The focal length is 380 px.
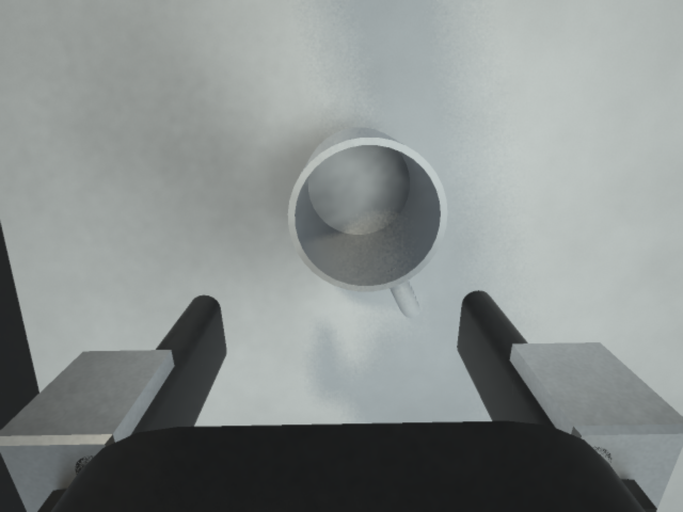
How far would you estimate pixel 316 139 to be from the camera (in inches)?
9.20

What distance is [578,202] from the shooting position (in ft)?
0.816

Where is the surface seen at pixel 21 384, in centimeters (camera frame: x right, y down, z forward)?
(-116.2, 46.8, 139.6)

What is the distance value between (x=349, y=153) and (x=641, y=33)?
17.5 centimetres

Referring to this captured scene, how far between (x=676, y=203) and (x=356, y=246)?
0.211m

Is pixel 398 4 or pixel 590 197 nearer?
pixel 398 4

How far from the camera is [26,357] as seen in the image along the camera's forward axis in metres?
1.355

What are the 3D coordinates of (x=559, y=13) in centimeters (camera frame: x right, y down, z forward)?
(12.0, -13.3, 21.0)

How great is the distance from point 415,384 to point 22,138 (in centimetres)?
31.2

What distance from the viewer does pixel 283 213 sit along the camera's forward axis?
0.250 metres

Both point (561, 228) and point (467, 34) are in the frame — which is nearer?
point (467, 34)

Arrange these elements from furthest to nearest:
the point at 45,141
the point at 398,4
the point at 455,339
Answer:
the point at 455,339 → the point at 45,141 → the point at 398,4

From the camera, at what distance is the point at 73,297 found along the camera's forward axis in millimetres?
271

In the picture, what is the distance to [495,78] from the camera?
22.2 cm

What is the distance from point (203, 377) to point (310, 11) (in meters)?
0.199

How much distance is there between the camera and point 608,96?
0.226 metres

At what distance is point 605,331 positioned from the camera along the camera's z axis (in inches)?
11.18

